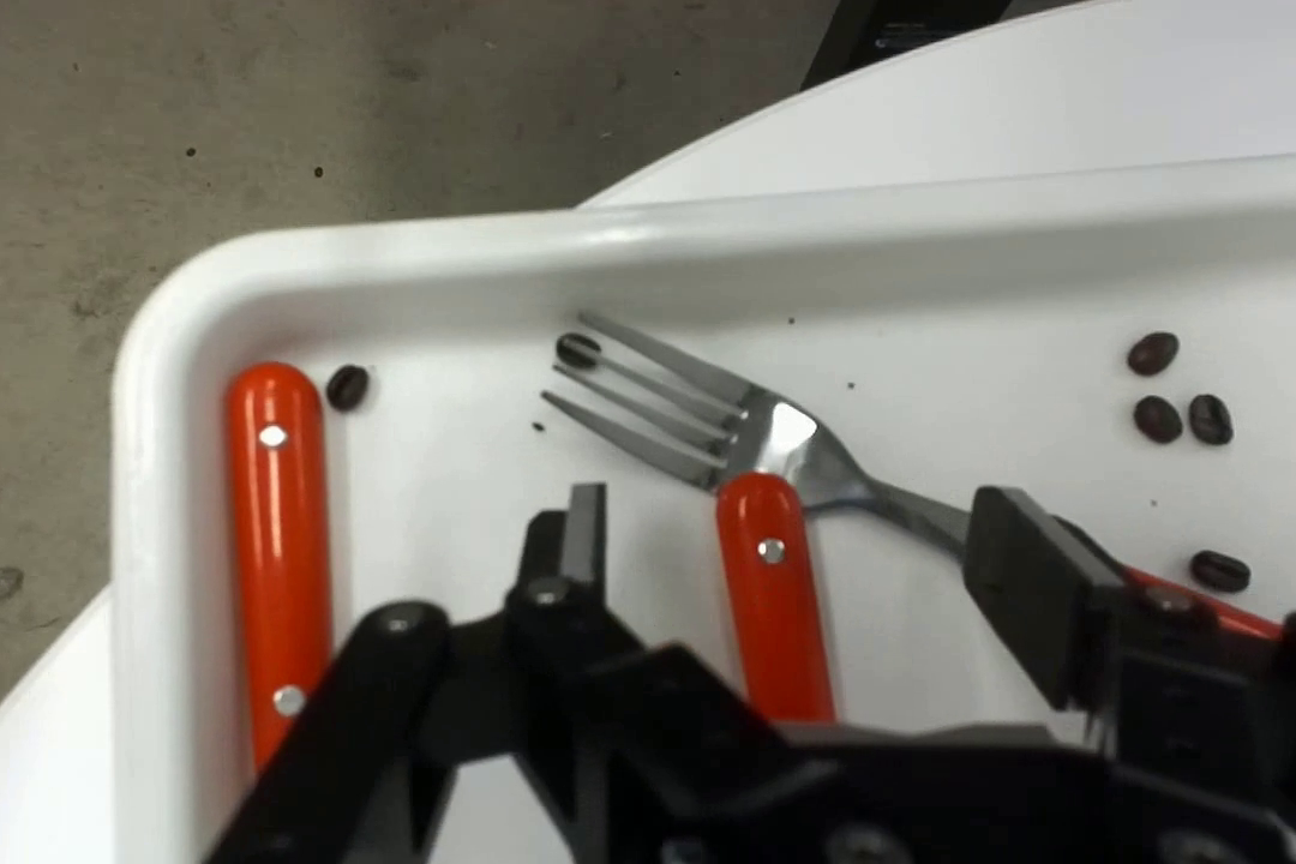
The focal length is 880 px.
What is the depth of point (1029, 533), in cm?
14.4
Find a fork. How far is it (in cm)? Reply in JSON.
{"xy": [744, 430], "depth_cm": 18.6}
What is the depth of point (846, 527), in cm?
18.5
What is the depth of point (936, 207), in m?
0.178
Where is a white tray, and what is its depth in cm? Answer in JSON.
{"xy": [973, 292], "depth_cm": 19.6}
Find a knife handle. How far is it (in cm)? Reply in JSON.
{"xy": [760, 517], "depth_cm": 17.7}
